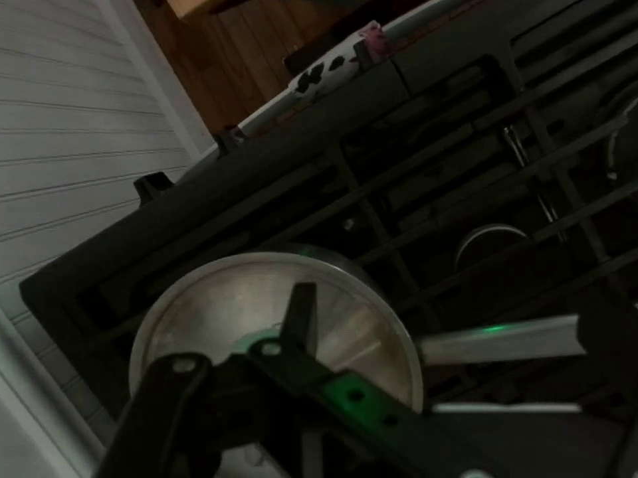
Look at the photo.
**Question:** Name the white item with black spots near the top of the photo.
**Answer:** A cloth, likely a kitchen towel

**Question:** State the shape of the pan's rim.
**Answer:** The pan's rim is round.

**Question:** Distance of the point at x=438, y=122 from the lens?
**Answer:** 38.8 centimeters.

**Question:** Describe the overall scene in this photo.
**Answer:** A dimly lit kitchen stove with dark grates is seen from above, with a metal pan resting on it and a black gripper reaching over the pan. White paneling runs along the left side, and a wooden floor shows at the top. A white cloth with black spots hangs at the front edge of the stove.

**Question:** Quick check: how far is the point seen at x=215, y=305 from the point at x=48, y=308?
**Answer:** 20.7 centimeters.

